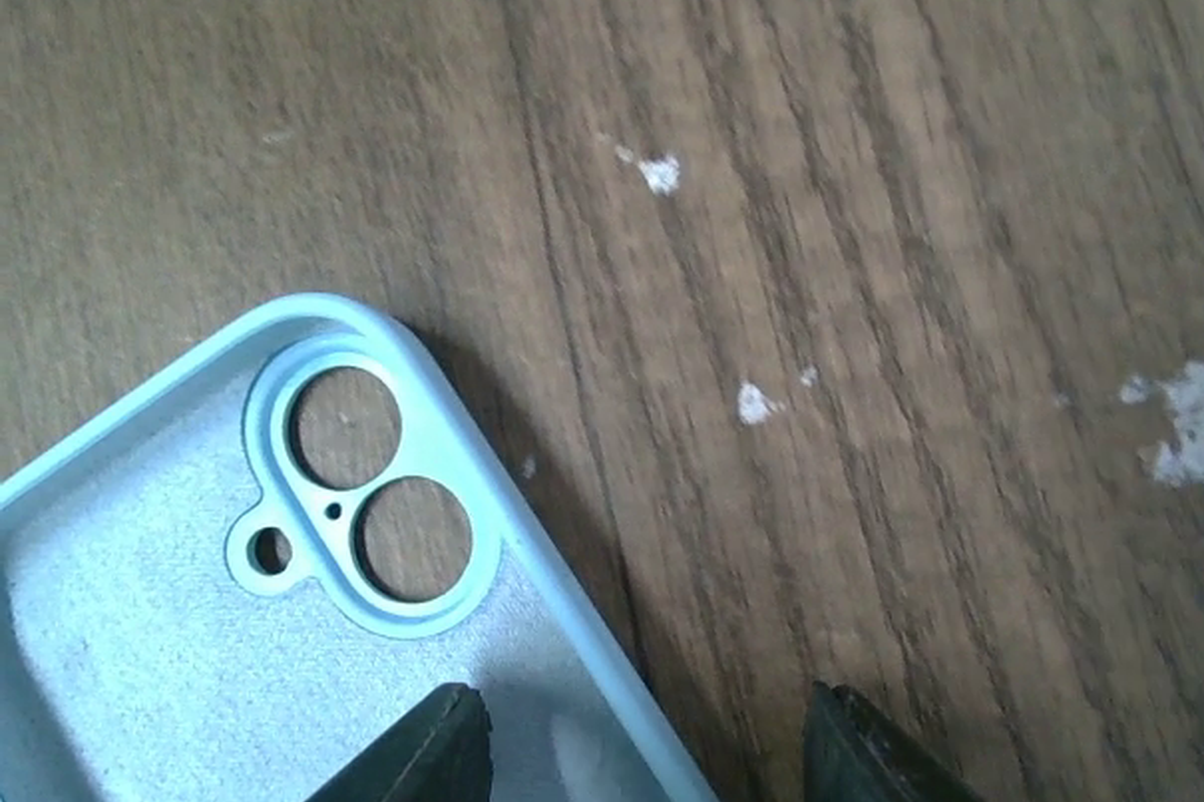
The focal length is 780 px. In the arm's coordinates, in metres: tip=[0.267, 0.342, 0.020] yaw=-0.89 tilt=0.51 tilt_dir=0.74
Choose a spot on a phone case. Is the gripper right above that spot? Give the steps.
Phone case: pixel (188, 689)
Spot straight below the gripper: (645, 732)
Error right in the image ≈ -0.060 m
Error up in the image ≈ 0.004 m
Image right, in the arm's axes = (cos(yaw), sin(yaw)) = (cos(-0.89), sin(-0.89)) = (0.629, -0.777)
Image up, in the arm's axes = (-sin(yaw), cos(yaw)) = (0.777, 0.629)
Move = error right × image right + error up × image up = -0.060 × (0.629, -0.777) + 0.004 × (0.777, 0.629) = (-0.035, 0.049) m
Target = tip + move = (0.267, 0.342) + (-0.035, 0.049) = (0.232, 0.391) m
Distance to move = √((-0.035)² + 0.049²) = 0.060 m
Lined up (within 0.02 m)? 0.060 ≥ 0.02, so no
